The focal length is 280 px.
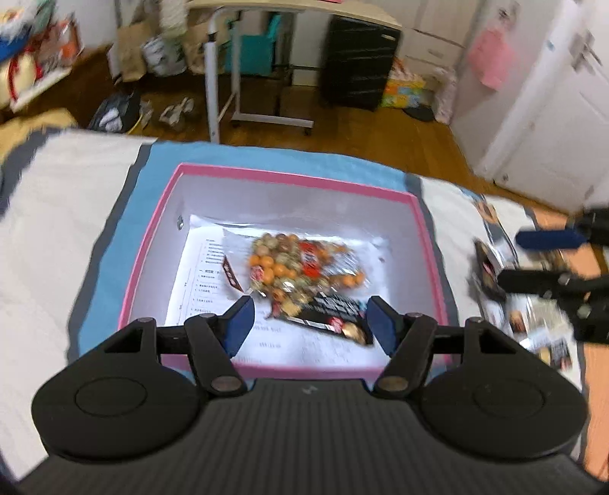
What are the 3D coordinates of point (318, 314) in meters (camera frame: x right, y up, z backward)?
(0.012, -0.090, -0.317)

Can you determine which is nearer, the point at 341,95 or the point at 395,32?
the point at 395,32

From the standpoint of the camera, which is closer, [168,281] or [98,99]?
[168,281]

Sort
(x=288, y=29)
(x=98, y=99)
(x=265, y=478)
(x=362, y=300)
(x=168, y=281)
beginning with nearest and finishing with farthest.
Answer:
(x=265, y=478)
(x=168, y=281)
(x=362, y=300)
(x=98, y=99)
(x=288, y=29)

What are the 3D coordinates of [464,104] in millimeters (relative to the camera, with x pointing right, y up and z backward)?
(912, 762, -1352)

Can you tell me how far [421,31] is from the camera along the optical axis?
47.48 inches

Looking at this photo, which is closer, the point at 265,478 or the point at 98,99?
the point at 265,478

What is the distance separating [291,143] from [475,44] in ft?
3.815

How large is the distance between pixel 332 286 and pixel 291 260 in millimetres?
57

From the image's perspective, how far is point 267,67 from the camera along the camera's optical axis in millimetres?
1213

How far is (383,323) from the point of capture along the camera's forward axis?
0.119 m

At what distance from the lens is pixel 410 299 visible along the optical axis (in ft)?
1.014

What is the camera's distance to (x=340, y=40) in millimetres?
1124

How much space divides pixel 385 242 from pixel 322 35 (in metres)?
1.391

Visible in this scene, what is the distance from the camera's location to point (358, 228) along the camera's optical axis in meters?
0.376

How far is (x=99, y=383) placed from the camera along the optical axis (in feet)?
0.154

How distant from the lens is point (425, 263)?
0.287 metres

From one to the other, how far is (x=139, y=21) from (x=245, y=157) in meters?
1.323

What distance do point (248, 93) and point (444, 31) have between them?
119.4cm

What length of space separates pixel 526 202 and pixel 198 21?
1959 millimetres

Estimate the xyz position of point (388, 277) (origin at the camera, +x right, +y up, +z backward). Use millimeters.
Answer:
(107, -55, -366)

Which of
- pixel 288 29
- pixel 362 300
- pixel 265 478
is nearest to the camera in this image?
pixel 265 478

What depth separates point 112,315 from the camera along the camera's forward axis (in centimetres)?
29.1
